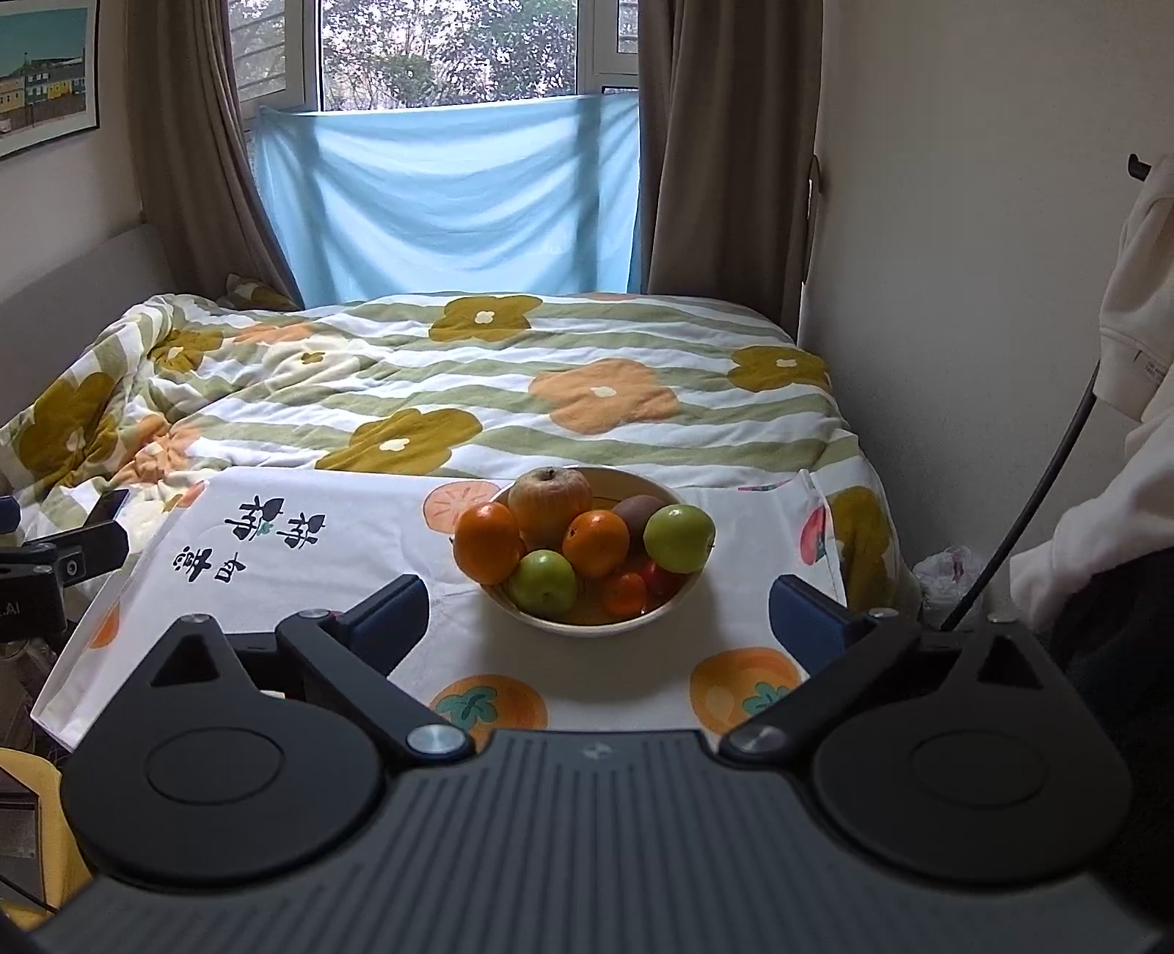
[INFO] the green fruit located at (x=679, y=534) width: 52 millimetres
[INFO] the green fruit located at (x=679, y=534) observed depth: 407 millimetres
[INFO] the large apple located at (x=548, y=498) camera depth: 450 millimetres
